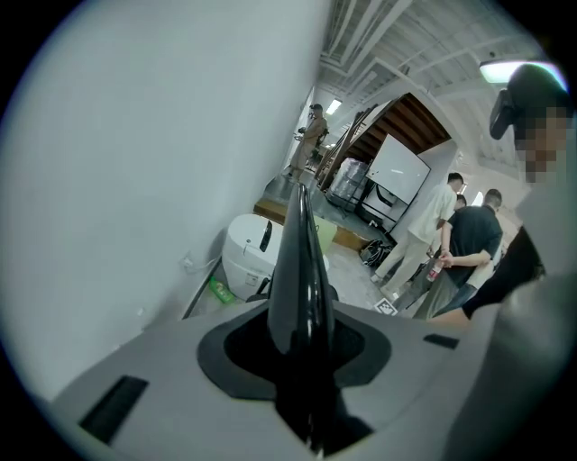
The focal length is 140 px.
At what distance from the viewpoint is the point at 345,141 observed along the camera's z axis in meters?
3.002

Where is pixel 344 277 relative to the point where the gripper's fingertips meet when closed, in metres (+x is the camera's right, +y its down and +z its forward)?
(0.648, 0.473, 1.417)

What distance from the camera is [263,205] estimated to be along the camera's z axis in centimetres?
176.8

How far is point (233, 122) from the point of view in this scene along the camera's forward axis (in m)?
0.493

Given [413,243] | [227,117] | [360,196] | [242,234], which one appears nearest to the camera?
[227,117]

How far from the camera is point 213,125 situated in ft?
1.257

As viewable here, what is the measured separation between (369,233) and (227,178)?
243.0 centimetres

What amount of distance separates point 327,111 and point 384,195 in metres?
3.184

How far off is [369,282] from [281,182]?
2.449 m

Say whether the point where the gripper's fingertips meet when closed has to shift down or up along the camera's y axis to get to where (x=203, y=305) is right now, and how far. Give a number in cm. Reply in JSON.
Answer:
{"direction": "down", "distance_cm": 41.1}

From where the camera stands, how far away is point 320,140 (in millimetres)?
2734

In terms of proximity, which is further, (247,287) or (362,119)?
(362,119)

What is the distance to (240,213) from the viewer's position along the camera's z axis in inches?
48.21

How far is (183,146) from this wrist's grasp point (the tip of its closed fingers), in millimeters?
496

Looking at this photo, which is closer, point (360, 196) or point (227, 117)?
point (227, 117)

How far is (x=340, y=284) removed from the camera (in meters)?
1.406

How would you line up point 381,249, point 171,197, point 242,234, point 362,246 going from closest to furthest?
point 171,197
point 242,234
point 381,249
point 362,246

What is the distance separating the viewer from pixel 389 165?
6.370 ft

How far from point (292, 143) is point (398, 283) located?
3368mm

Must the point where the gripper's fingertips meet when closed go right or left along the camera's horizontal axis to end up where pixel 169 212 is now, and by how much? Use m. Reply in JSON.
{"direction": "left", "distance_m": 0.406}

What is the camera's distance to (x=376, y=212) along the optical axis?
2698 millimetres

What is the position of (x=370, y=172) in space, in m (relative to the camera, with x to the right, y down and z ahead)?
(1.387, -1.070, 2.050)

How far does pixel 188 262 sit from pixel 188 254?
0.161ft

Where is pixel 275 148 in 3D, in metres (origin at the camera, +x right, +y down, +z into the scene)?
(-0.182, -1.078, 1.538)

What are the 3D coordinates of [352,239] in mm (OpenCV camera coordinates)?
(997, 98, 2081)

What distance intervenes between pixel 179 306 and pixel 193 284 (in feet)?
0.499

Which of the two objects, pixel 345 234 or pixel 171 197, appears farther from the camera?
pixel 345 234
